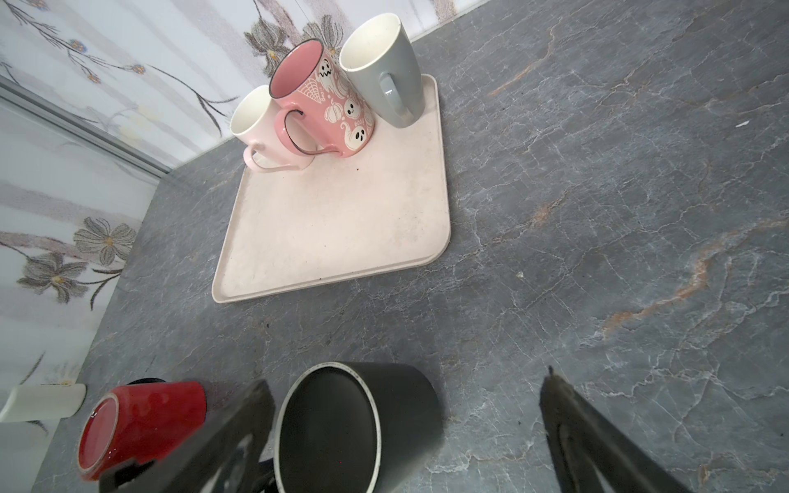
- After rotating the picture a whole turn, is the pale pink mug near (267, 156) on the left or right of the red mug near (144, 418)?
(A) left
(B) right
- B
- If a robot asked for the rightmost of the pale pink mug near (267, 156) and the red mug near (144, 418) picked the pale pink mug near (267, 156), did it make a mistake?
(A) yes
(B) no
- B
